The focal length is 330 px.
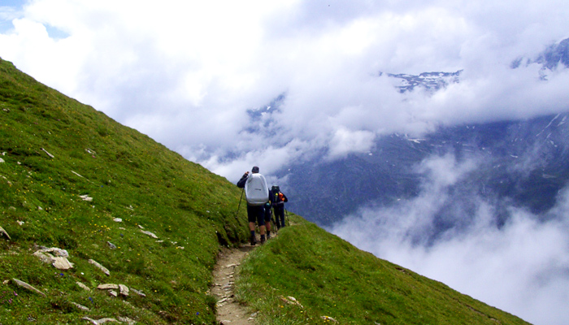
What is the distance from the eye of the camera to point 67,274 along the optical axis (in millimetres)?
9055

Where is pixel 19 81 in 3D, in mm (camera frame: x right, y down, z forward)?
(-23374, -7123, 29000)

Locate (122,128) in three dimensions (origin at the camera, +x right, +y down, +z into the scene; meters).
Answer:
(-18.24, -3.79, 37.03)

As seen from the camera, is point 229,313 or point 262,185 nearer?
point 229,313

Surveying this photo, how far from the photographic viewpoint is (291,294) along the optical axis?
49.7ft

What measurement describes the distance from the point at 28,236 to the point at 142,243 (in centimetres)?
476

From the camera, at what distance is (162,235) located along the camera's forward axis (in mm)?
16844

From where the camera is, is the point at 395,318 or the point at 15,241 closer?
the point at 15,241

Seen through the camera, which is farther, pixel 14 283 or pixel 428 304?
pixel 428 304

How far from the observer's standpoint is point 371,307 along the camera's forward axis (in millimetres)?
18938

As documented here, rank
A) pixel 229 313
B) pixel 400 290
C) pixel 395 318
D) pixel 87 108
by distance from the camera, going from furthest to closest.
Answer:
pixel 87 108 > pixel 400 290 > pixel 395 318 > pixel 229 313

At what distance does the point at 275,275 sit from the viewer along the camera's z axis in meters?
16.3

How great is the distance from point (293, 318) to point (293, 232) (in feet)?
45.6

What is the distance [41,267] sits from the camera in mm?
8539

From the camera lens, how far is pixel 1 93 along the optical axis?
78.8 feet

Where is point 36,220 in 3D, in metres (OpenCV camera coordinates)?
(-8.37, 1.97, 11.14)

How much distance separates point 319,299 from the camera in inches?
630

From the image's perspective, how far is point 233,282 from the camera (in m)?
14.9

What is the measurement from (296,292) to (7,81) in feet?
90.7

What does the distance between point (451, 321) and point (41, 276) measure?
92.8ft

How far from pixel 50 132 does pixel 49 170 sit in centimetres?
719

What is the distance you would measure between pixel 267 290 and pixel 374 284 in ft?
41.0

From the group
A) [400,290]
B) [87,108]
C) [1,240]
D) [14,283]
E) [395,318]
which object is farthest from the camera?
[87,108]
